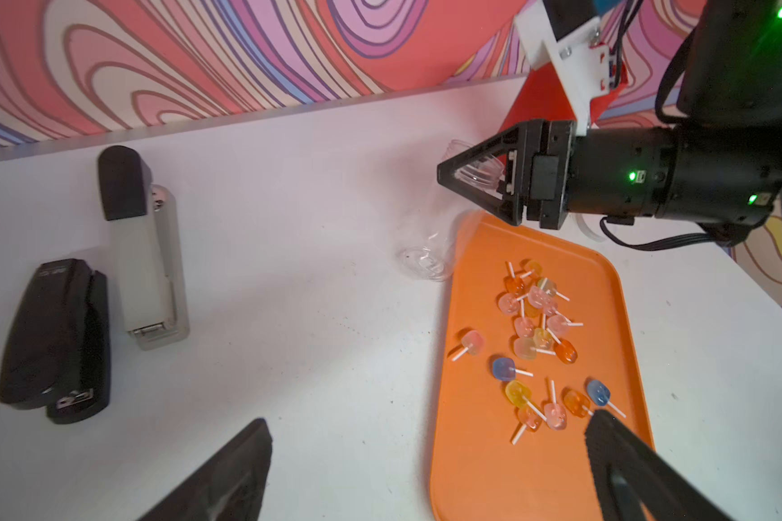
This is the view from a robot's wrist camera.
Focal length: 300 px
The photo places the lollipops at a depth of 322 mm.
The length of the grey stapler is about 151 mm.
The photo places the orange tray at a depth of 256 mm.
